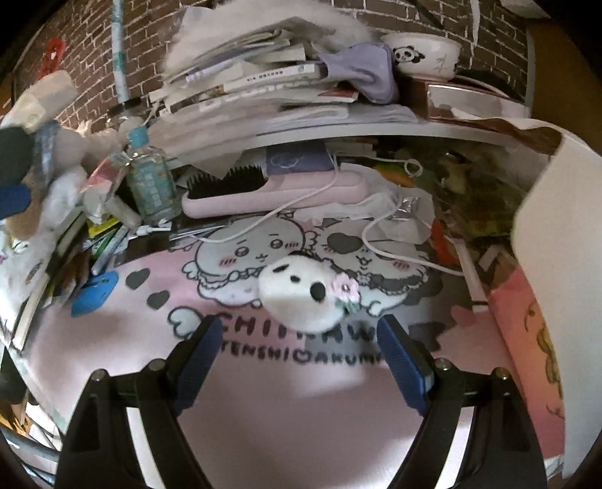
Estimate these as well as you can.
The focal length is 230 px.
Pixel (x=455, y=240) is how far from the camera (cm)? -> About 18.3 cm from the camera.
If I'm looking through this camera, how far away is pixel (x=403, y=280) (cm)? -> 16.0 cm from the camera.
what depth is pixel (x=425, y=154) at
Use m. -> Around 0.273 m.
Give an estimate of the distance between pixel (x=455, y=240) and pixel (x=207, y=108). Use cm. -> My estimate is 30.2 cm.
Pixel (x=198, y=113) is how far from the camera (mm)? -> That's 217 mm.
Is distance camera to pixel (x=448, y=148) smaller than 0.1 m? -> No.
